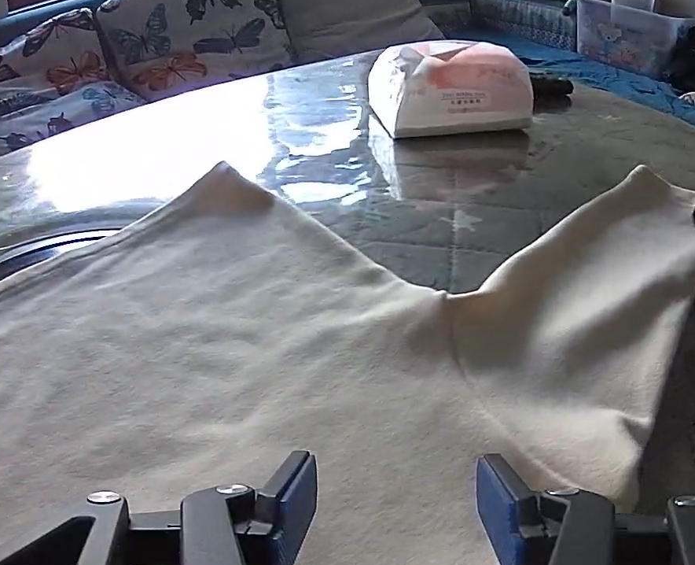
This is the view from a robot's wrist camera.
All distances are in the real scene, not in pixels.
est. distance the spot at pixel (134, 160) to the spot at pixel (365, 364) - 31.0 cm
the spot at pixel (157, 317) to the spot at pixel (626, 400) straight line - 21.6 cm
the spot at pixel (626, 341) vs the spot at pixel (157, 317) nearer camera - the spot at pixel (626, 341)
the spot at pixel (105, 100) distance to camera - 149.9 cm
